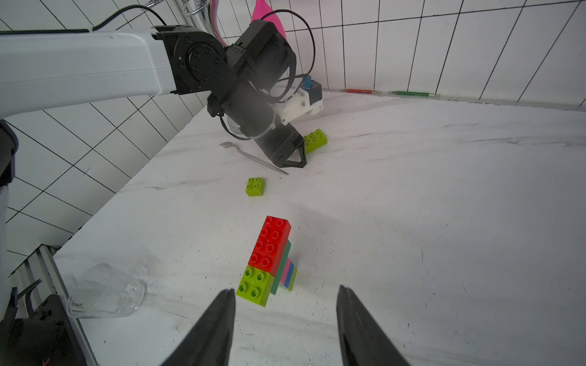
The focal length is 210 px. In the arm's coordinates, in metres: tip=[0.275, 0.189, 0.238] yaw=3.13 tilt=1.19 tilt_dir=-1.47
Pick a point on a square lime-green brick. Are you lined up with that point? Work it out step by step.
Square lime-green brick: at (257, 281)
Going straight down, the gripper lands at: (333, 347)
Error right in the image: about -0.067 m
Error up in the image: about 0.048 m
Image right, in the arm's axes = (cos(yaw), sin(yaw)) = (cos(3.13), sin(3.13)) = (-1.000, 0.012)
Image up, in the arm's axes = (-sin(yaw), cos(yaw)) = (-0.012, -1.000)
Move = error right * image right + error up * image up = -0.067 * (-1.000, 0.012) + 0.048 * (-0.012, -1.000) = (0.066, -0.049) m
New position = tip + move = (0.275, 0.189) + (0.066, -0.049) = (0.341, 0.140) m
Distance to move = sqrt(0.066^2 + (-0.049)^2) = 0.082 m
Lined up (within 0.02 m)? 0.082 >= 0.02, so no
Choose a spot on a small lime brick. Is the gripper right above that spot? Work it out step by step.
Small lime brick: at (316, 139)
Going straight down, the gripper lands at: (333, 347)
Error right in the image: about 0.015 m (measured parallel to the ground, though from here the point appears left of the landing spot)
Error up in the image: about 0.334 m
Image right, in the arm's axes = (cos(yaw), sin(yaw)) = (cos(3.13), sin(3.13)) = (-1.000, 0.012)
Image up, in the arm's axes = (-sin(yaw), cos(yaw)) = (-0.012, -1.000)
Move = error right * image right + error up * image up = 0.015 * (-1.000, 0.012) + 0.334 * (-0.012, -1.000) = (-0.019, -0.334) m
New position = tip + move = (0.275, 0.189) + (-0.019, -0.334) = (0.256, -0.145) m
Distance to move = sqrt((-0.019)^2 + (-0.334)^2) = 0.335 m
Lined up (within 0.02 m)? 0.335 >= 0.02, so no
